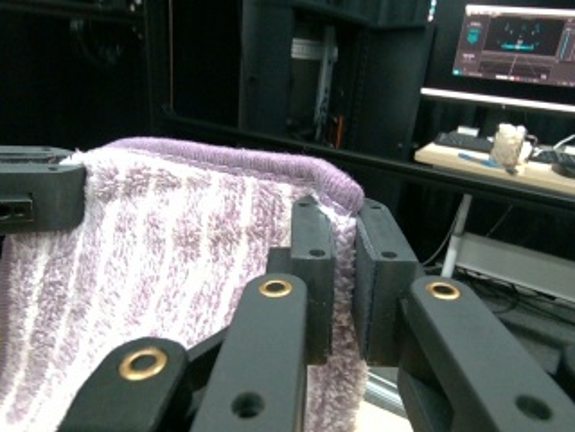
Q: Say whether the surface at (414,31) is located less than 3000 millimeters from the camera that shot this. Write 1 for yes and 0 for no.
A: 1
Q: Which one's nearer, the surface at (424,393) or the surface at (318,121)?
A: The nearer to the camera, of the surface at (424,393) and the surface at (318,121), is the surface at (424,393).
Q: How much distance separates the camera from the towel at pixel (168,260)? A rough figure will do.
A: The distance between the lens and the towel at pixel (168,260) is 140 millimeters.
